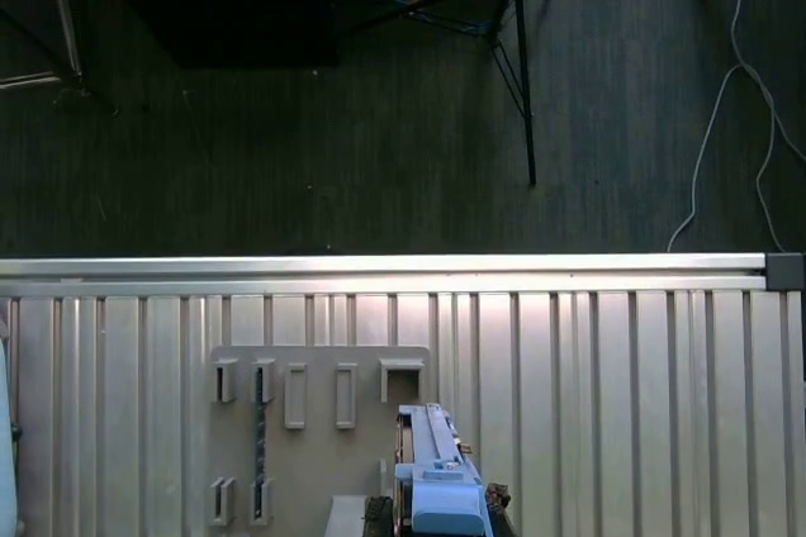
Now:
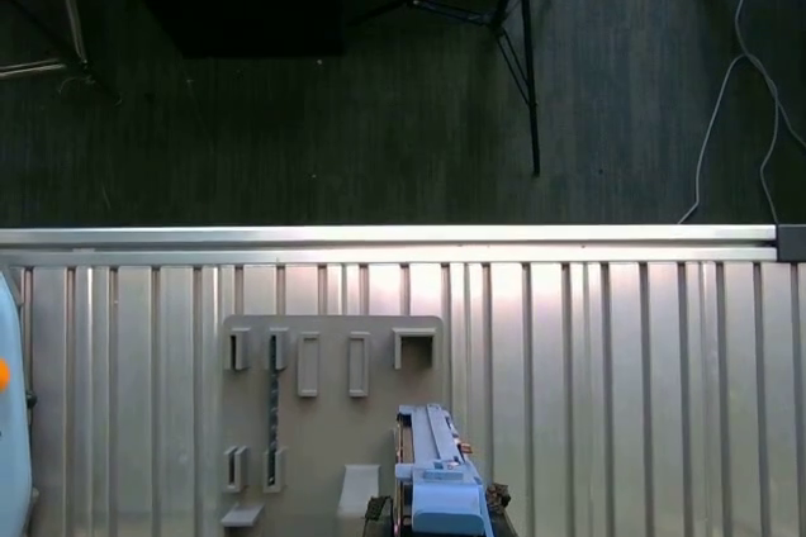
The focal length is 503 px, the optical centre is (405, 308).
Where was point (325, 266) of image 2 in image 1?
[312, 296]
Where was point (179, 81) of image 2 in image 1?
[174, 92]
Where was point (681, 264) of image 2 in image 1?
[670, 293]
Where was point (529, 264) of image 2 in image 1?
[517, 293]
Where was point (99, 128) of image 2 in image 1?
[94, 139]
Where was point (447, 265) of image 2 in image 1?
[435, 295]
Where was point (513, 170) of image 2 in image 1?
[509, 181]
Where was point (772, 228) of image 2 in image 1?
[761, 257]
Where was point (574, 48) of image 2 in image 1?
[570, 59]
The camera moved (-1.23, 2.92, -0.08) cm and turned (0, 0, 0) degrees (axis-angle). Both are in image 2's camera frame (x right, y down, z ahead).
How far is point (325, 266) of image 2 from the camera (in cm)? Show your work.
Same point in image 1: (312, 296)
Lens distortion: small
Corrected for the turn = (312, 296) rotated by (0, 0, 0) degrees = (312, 296)
Disparity in y = 296 - 266 = 30 px
Pixels from centre = 296 - 308 = -12 px
Depth = (focal length × move down - pixels from centre × move ahead) / disparity = (503 × 2.92 - (-12) × (-0.08)) / 30 = (1468.76 - 0.96) / 30 = 1467.8 / 30 = 48.9 cm
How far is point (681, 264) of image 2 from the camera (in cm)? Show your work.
Same point in image 1: (670, 293)
Lens distortion: small
Corrected for the turn = (670, 293) rotated by (0, 0, 0) degrees = (670, 293)
Disparity in y = 293 - 264 = 29 px
Pixels from centre = 293 - 308 = -15 px
Depth = (focal length × move down - pixels from centre × move ahead) / disparity = (503 × 2.92 - (-15) × (-0.08)) / 29 = (1468.76 - 1.2) / 29 = 1467.56 / 29 = 50.6 cm
